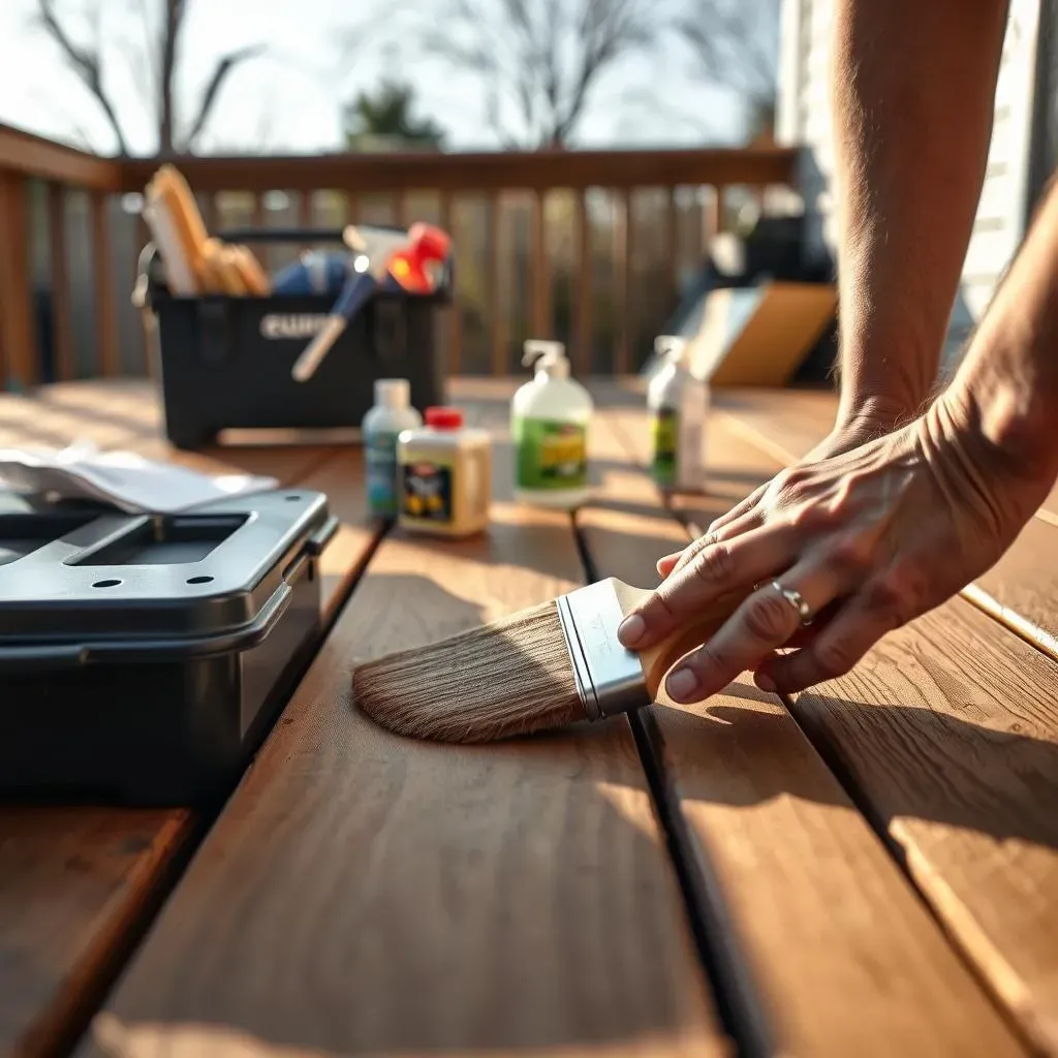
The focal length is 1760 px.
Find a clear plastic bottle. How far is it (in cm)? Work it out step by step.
Pixel: (552, 432)
Edges: (547, 343), (554, 505)
Size in pixels = √((554 − 547)² + (505 − 343)²) = 162 px
Real size ≈ 18.0 cm
Distance = focal length × real size ÷ size in pixels = 1760 × 18.0 ÷ 162 = 195.6 cm
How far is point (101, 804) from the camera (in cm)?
121.0
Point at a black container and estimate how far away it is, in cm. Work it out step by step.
Pixel: (269, 343)
Edges: (161, 362), (442, 343)
Size in pixels = √((442 − 161)² + (362 − 343)²) = 282 px
Real size ≈ 39.2 cm
Distance = focal length × real size ÷ size in pixels = 1760 × 39.2 ÷ 282 = 244.7 cm
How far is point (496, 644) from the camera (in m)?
1.33
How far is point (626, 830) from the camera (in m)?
1.16
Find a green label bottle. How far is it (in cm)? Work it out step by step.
Pixel: (550, 454)
Edges: (515, 428), (587, 479)
Size in pixels = √((587 − 515)² + (479 − 428)²) = 88 px
Real size ≈ 9.9 cm
Distance = focal length × real size ÷ size in pixels = 1760 × 9.9 ÷ 88 = 198.0 cm
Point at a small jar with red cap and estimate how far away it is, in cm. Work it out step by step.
Pixel: (444, 475)
Edges: (442, 407), (446, 535)
Size in pixels = √((446 − 442)² + (535 − 407)²) = 128 px
Real size ≈ 13.2 cm
Distance = focal length × real size ÷ size in pixels = 1760 × 13.2 ÷ 128 = 181.5 cm
